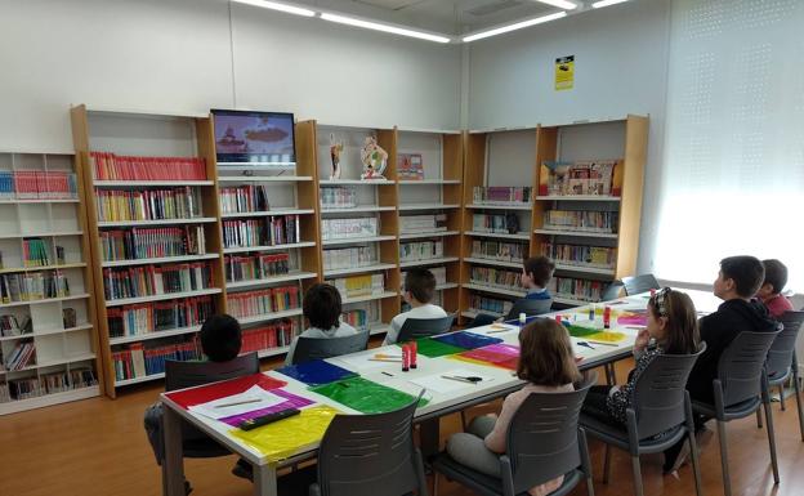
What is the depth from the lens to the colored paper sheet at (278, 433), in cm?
190.7
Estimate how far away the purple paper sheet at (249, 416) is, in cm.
216.2
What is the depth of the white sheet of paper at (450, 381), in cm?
244.3
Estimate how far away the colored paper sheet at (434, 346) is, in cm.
301.6
